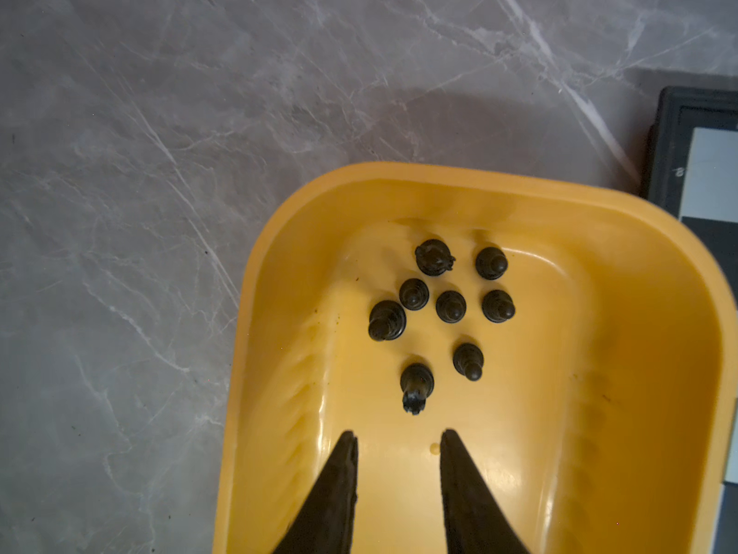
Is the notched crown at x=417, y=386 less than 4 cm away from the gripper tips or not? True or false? false
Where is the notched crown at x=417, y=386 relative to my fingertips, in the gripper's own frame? right 1.0 cm; down 2.8 cm; forward 5.2 cm
